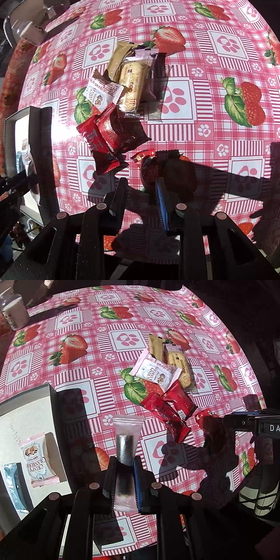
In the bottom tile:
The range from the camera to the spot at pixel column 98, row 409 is 20.0 centimeters.
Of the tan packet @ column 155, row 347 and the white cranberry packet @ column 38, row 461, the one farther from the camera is the tan packet.
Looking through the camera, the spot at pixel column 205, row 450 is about 23.2 centimeters away.
